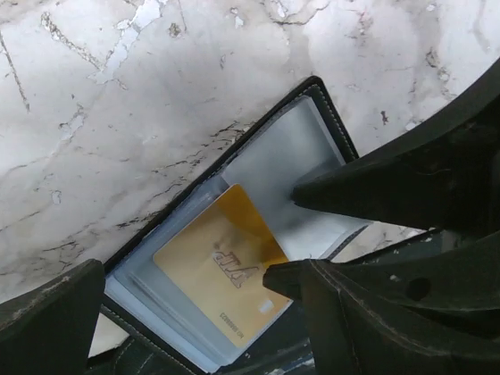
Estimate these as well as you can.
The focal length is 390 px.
Work out how far the gripper fingertips are from the tan-gold credit card at column 214, row 259. [centimetres] Leave out the unit. 4.4
